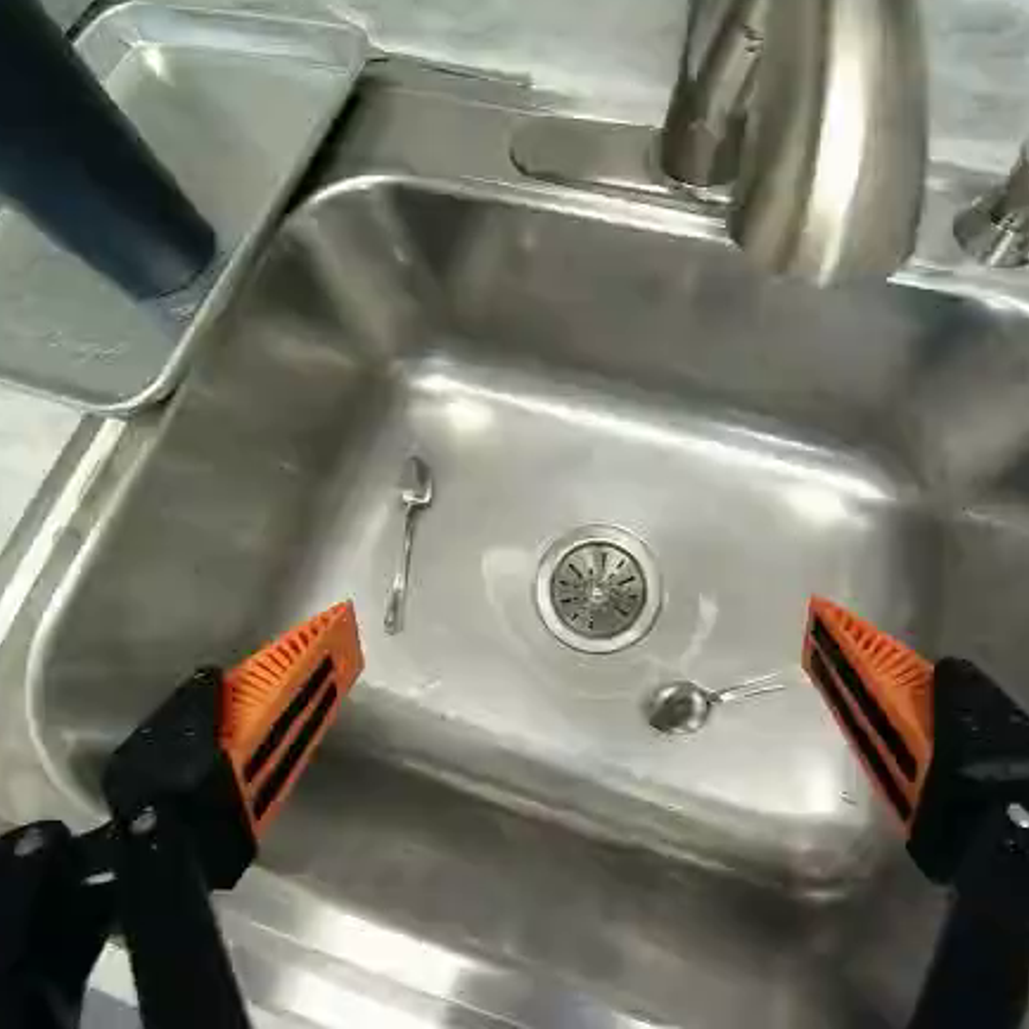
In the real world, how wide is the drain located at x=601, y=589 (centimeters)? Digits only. 10.6
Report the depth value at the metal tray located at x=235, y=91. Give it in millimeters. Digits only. 429
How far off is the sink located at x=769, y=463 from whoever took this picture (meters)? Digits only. 0.520
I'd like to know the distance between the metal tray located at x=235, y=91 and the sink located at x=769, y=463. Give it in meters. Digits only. 0.527
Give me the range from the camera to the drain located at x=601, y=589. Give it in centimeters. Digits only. 50.1
